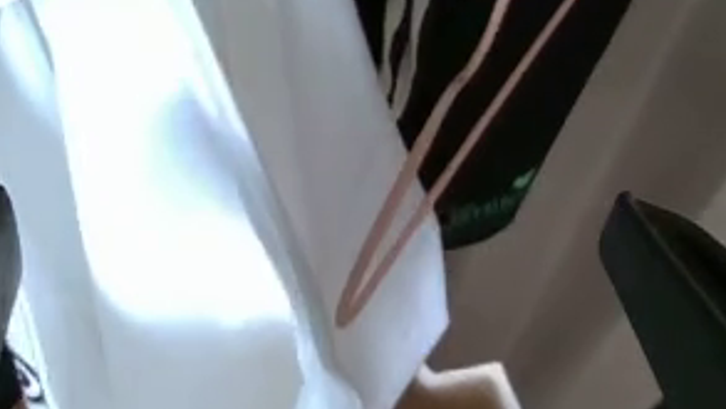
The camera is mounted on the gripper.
sensor-to-spot at pixel (598, 130) distance: 81.9 cm
depth reading for the spot at pixel (434, 30): 51.8 cm
estimated depth of the spot at pixel (633, 115): 78.6 cm
